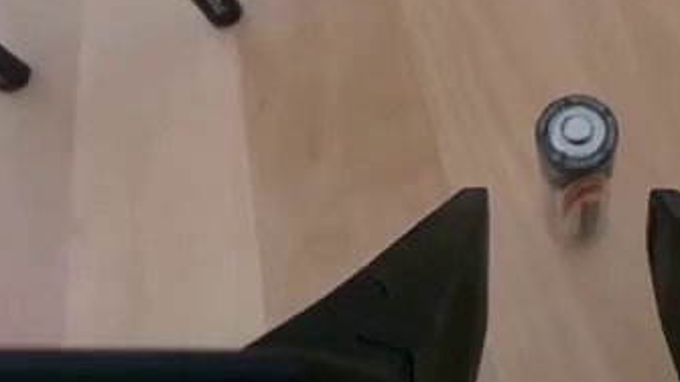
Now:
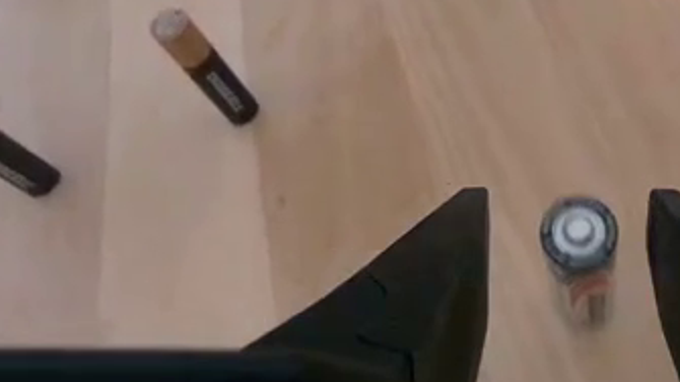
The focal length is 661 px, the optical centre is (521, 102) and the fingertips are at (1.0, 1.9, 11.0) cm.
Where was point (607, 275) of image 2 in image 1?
[604, 181]
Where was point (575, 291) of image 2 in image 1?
[568, 198]
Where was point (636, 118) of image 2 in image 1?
[637, 35]
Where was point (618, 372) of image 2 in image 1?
[611, 296]
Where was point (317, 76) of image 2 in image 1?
out of view
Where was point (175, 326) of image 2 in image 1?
[150, 231]
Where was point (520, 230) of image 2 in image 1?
[513, 143]
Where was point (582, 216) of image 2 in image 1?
[582, 116]
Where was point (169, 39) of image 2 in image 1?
out of view
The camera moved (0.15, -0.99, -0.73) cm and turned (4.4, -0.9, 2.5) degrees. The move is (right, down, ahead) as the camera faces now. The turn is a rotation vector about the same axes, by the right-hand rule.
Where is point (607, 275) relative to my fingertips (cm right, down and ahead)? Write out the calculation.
Match in image 1: (604, 181)
Lens distortion: small
Without the rotation = (604, 181) rotated by (-4.4, 0.9, -2.5) degrees = (620, 229)
Shift in y = 229 - 275 = -46 px
Pixels from centre = 229 - 102 = 127 px
Depth = (focal length * move down - pixels from centre * move ahead) / shift = (661 * (-0.99) - 127 * (-0.73)) / (-46) = (-654.39 - (-92.71)) / (-46) = -561.68 / (-46) = 12.2 cm
Right of the camera = (x - centre x) * depth / focal length = (607 - 521) * 12.2 / 661 = 1.6 cm
Down from the camera = (y - centre y) * depth / focal length = (275 - 102) * 12.2 / 661 = 3.2 cm
Offset = (right, down, depth) - fingertips = (1.6, 3.2, 12.2) - (1.0, 1.9, 11.0) = (0.6, 1.3, 1.2) cm
Between the fingers? maybe
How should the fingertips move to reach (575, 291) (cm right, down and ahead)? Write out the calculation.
Match in image 1: (568, 198)
Lens distortion: small
Without the rotation = (568, 198) rotated by (-4.4, 0.9, -2.5) degrees = (585, 248)
Shift in y = 248 - 291 = -43 px
Pixels from centre = 248 - 102 = 146 px
Depth = (focal length * move down - pixels from centre * move ahead) / shift = (661 * (-0.99) - 146 * (-0.73)) / (-43) = (-654.39 - (-106.58)) / (-43) = -547.81 / (-43) = 12.7 cm
Right of the camera = (x - centre x) * depth / focal length = (575 - 521) * 12.7 / 661 = 1.0 cm
Down from the camera = (y - centre y) * depth / focal length = (291 - 102) * 12.7 / 661 = 3.6 cm
Offset = (right, down, depth) - fingertips = (1.0, 3.6, 12.7) - (1.0, 1.9, 11.0) = (0.0, 1.7, 1.7) cm
Between the fingers? no
